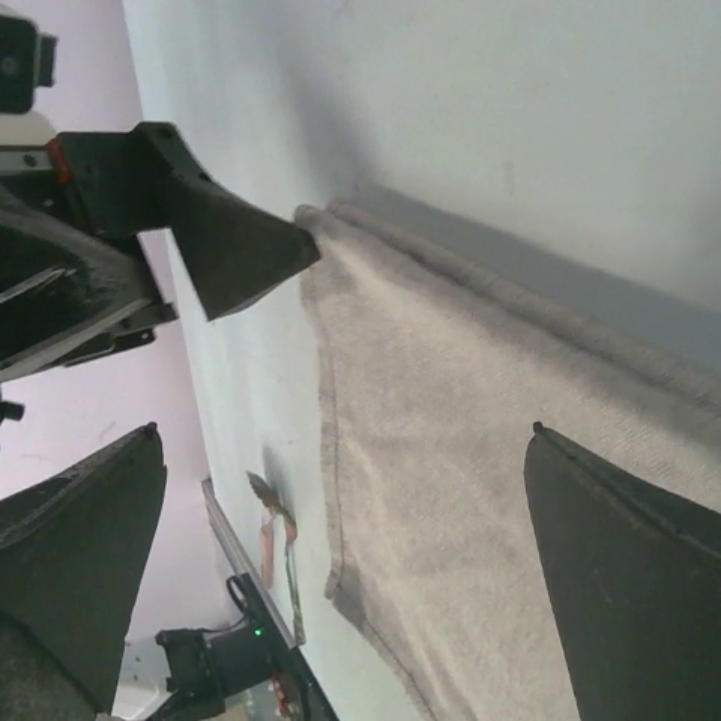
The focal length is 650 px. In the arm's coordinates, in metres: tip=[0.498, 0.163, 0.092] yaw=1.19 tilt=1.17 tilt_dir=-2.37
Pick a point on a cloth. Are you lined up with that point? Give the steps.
Cloth: at (458, 361)
Where the gripper would land, going straight down: (588, 367)
Gap right in the image ≈ -0.061 m
Gap up in the image ≈ -0.029 m
Image right, in the arm's axes = (cos(yaw), sin(yaw)) = (cos(1.19), sin(1.19)) = (0.372, 0.928)
Image up, in the arm's axes = (-sin(yaw), cos(yaw)) = (-0.928, 0.372)
Move = gap right * image right + gap up * image up = -0.061 * (0.372, 0.928) + (-0.029) * (-0.928, 0.372) = (0.004, -0.067) m
Goal = tip + move = (0.498, 0.163) + (0.004, -0.067) = (0.502, 0.096) m
Distance to move = sqrt(0.004^2 + (-0.067)^2) = 0.067 m
Lined up (within 0.02 m)? 0.067 >= 0.02, so no
